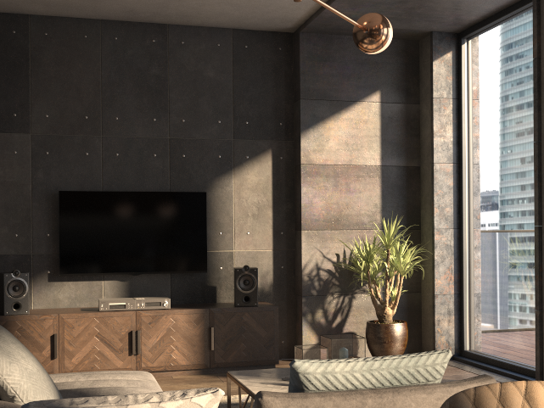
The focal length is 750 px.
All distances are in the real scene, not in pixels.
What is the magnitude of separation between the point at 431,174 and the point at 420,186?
30 centimetres

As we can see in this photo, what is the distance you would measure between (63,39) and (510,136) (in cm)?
387

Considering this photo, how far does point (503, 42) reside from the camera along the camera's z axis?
20.6 ft

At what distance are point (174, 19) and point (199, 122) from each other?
918mm

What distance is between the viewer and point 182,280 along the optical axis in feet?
22.0

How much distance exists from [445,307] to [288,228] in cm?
162

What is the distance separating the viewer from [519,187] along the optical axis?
237 inches

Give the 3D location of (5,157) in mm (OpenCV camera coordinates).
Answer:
(-2241, -389, 6376)

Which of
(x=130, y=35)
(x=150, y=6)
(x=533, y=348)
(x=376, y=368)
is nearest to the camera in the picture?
(x=376, y=368)

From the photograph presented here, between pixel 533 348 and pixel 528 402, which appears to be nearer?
pixel 528 402

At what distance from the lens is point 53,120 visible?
6.49 metres

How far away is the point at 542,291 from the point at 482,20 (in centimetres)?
256

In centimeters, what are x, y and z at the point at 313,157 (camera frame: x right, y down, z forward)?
(38, -42, 688)

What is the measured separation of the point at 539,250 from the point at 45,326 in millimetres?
3786

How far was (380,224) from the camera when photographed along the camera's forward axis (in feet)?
23.0

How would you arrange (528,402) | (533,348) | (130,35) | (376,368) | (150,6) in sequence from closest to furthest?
(528,402) → (376,368) → (533,348) → (150,6) → (130,35)

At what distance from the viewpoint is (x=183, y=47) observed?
6.82 meters

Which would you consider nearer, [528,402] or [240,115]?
[528,402]

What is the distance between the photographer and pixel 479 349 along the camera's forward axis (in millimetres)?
6587

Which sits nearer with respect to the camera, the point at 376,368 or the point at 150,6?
the point at 376,368

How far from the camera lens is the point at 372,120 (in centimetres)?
705

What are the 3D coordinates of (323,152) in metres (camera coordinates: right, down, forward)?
(0.48, -0.47, 6.91)

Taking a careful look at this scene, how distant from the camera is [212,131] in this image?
6.85 metres
